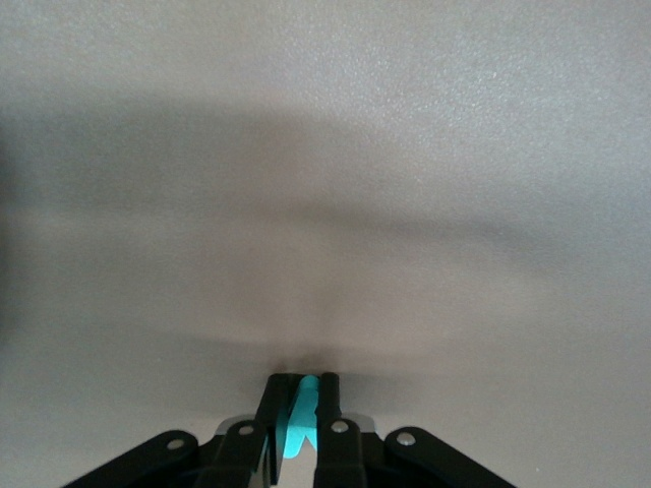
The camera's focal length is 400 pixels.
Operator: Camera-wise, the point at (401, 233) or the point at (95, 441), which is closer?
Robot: Looks like the point at (401, 233).
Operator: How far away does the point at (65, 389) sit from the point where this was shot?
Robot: Somewhere near 15 cm.
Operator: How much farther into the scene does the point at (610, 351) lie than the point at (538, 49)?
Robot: Around 3 cm deeper.
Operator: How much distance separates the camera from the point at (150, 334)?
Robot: 15 cm or so.
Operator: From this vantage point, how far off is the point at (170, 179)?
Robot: Around 13 cm.
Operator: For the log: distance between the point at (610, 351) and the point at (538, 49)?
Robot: They're about 12 cm apart.
